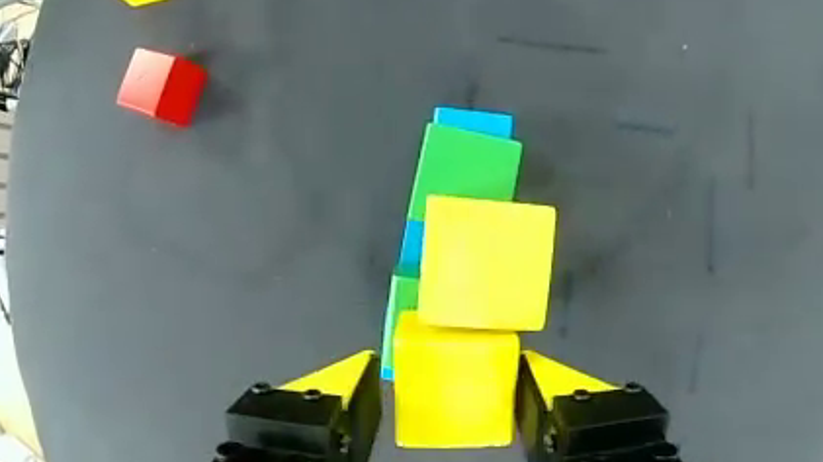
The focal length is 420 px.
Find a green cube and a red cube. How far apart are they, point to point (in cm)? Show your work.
Green cube: pixel (464, 163), depth: about 12.2 cm
Red cube: pixel (161, 89), depth: about 14.2 cm
Gap in the image plane: about 13.9 cm
Depth gap = 14.2 - 12.2 = 2.0 cm
Straight-line distance = sqrt(gap in the image plane^2 + depth gap^2) = sqrt(13.9^2 + 2.0^2) = 14.0 cm
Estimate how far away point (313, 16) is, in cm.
17.5
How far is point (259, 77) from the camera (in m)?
0.173
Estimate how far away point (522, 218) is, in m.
0.092
